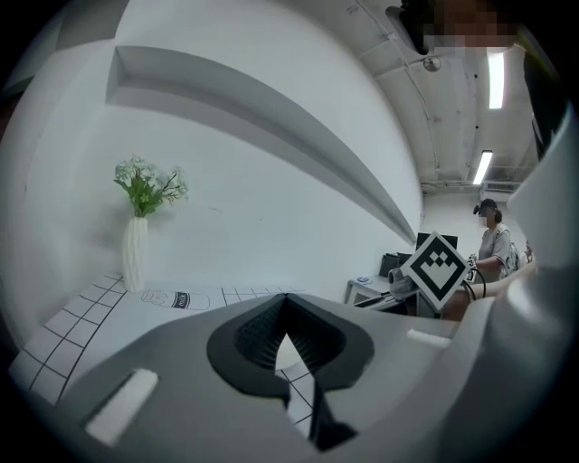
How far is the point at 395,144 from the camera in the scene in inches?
45.76

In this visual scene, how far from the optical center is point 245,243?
0.515 m

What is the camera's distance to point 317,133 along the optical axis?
0.536 m

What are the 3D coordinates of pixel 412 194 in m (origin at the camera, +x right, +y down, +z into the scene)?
(2.096, -0.596, 1.797)

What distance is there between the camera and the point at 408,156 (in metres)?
1.653

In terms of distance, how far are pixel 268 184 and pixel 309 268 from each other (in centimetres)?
47.6

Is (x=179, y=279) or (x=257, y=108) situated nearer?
(x=179, y=279)

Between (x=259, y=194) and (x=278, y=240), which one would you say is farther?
(x=278, y=240)

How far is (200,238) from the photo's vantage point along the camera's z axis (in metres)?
0.421

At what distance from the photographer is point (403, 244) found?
6.674 feet

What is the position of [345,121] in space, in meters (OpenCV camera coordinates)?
(0.292, -0.562, 0.567)

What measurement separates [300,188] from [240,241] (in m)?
0.371

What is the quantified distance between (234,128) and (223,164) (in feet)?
0.514

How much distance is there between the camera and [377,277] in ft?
4.096

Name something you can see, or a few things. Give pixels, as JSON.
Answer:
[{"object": "person", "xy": [495, 247]}]

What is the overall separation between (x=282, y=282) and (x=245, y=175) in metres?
0.499

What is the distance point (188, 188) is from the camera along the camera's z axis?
383 millimetres

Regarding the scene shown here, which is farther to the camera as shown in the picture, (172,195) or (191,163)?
(191,163)
